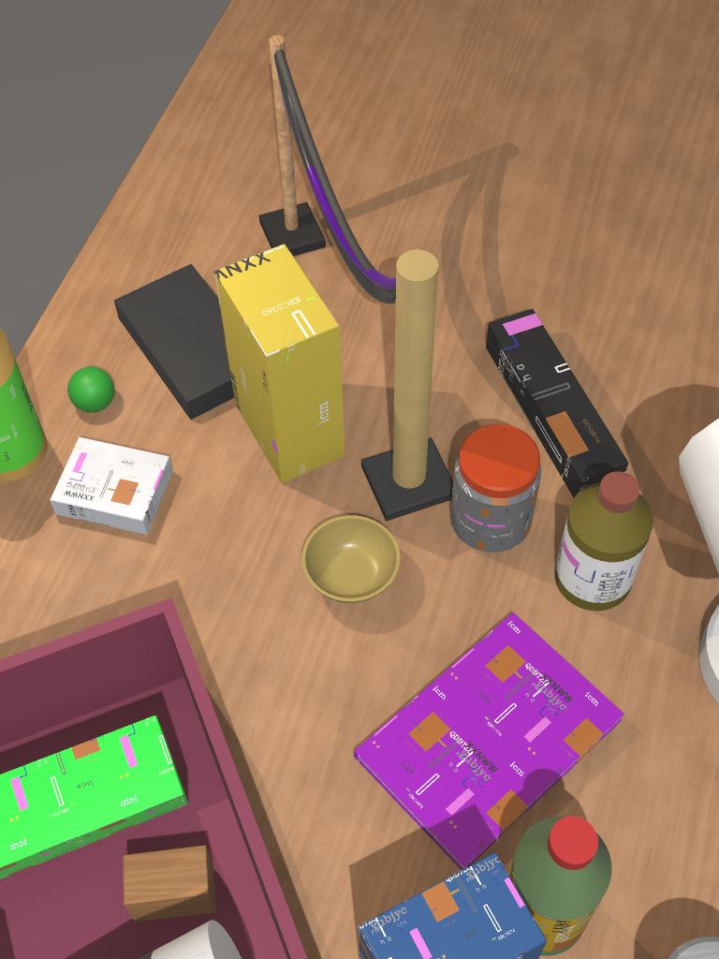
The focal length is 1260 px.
Q: How much distance separates the camera from the spot at (x=637, y=39)? [inches] Return JSON.
A: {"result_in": 57.5}
Q: From the camera's point of view, which is nearer: the block located at (x=168, y=883) or the box located at (x=182, y=337)? Return JSON.
A: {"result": "block"}
Q: In terms of distance to the camera, which is greater: the spot at (x=1, y=826) or the spot at (x=563, y=571)? Return JSON.
A: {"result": "spot at (x=563, y=571)"}
Q: Does the gap between the lens and the spot at (x=212, y=892) exceed 30 inches? Return JSON.
A: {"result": true}
Q: Depth of the bottle located at (x=603, y=542) from the viewer? [inches] Return JSON.
A: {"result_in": 38.5}
Q: Compute the depth of the spot at (x=215, y=863) in camera coordinates. [inches] Return JSON.
A: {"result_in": 37.3}
